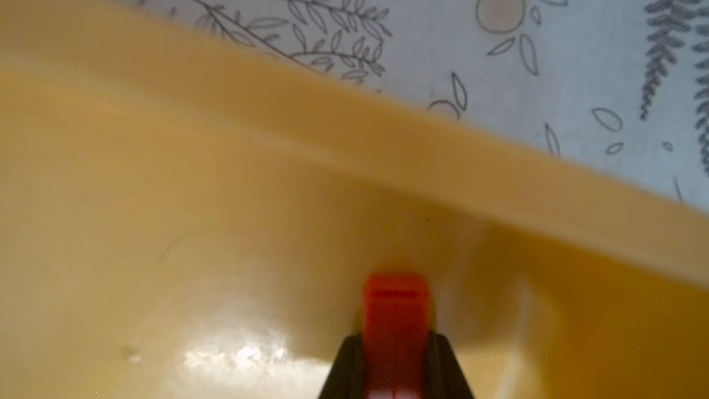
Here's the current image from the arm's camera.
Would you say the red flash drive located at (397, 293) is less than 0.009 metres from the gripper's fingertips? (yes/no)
no
